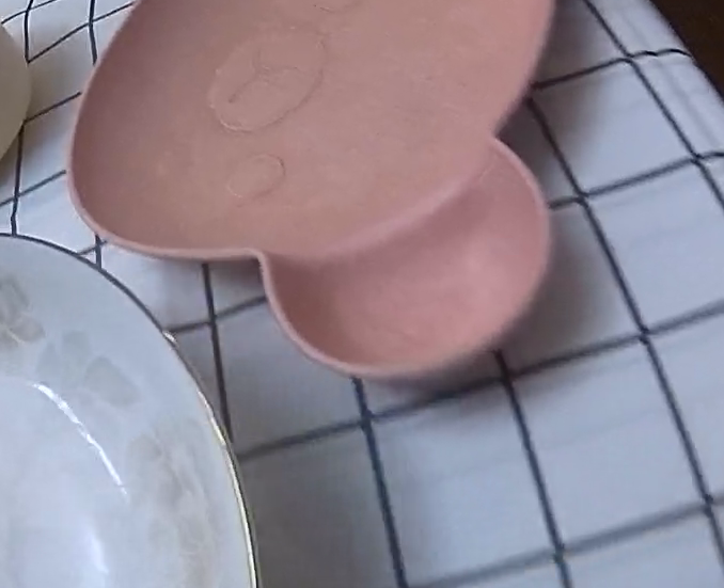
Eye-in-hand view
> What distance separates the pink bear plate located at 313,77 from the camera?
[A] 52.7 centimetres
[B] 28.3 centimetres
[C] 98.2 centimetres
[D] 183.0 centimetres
[B] 28.3 centimetres
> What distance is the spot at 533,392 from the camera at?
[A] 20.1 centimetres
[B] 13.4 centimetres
[A] 20.1 centimetres
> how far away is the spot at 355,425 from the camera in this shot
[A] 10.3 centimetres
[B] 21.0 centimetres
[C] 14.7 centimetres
[B] 21.0 centimetres
